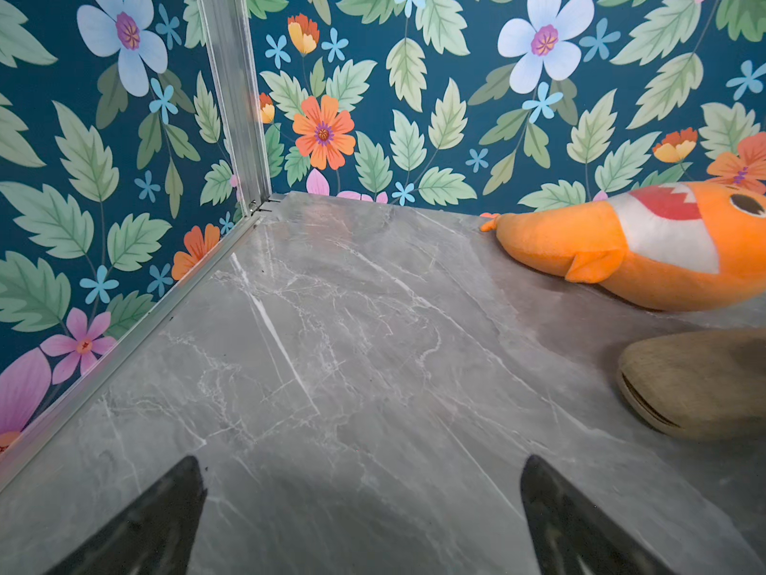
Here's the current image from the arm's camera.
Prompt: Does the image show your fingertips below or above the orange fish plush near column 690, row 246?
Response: below

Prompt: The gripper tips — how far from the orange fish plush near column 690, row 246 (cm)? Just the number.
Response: 28.9

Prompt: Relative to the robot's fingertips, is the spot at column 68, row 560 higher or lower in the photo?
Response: lower

